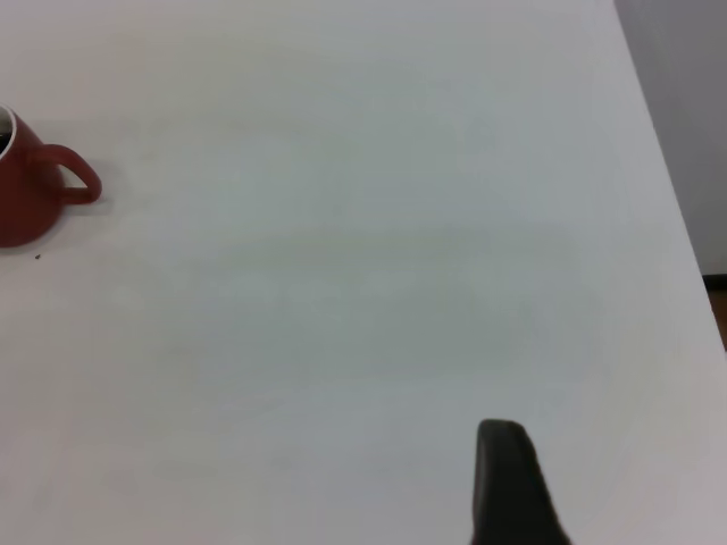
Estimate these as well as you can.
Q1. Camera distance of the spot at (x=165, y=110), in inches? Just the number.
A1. 24.9

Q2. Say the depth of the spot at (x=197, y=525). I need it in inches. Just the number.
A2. 17.9

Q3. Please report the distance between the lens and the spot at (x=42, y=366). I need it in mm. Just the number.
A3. 509

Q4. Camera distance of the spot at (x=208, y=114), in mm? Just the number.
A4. 632

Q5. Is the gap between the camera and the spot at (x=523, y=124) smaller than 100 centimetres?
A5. yes

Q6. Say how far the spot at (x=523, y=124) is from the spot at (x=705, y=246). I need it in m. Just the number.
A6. 0.706

